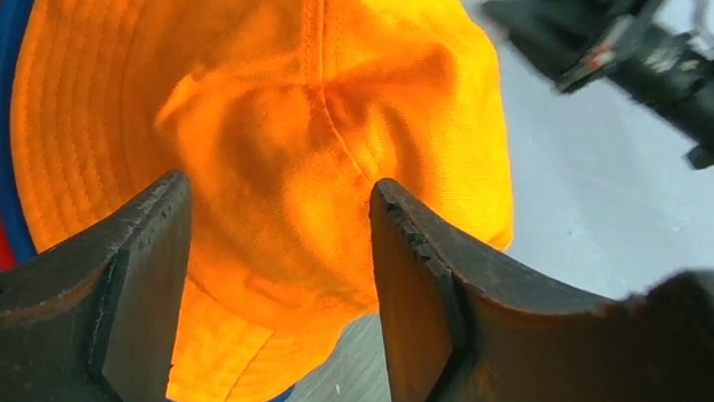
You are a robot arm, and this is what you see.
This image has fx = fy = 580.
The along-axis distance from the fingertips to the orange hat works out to 5.5 centimetres.
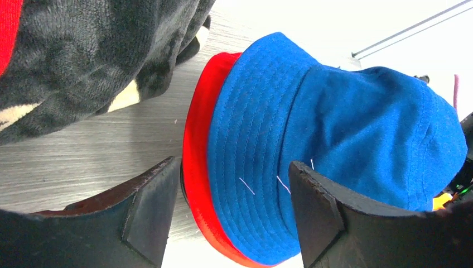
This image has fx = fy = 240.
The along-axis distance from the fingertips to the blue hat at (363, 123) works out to 2.3 centimetres.
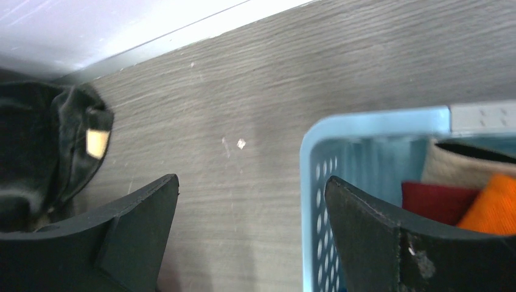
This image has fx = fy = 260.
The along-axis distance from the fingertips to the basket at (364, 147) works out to 4.6 centimetres.
